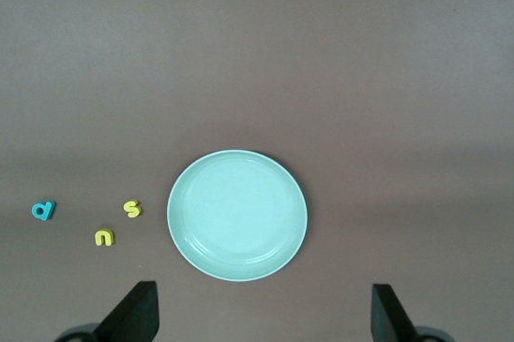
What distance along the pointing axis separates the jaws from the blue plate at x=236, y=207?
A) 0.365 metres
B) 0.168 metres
A
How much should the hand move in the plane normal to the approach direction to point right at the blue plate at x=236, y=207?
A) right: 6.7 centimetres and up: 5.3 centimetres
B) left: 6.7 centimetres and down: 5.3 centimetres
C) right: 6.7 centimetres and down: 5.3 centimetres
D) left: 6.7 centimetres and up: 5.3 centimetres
B
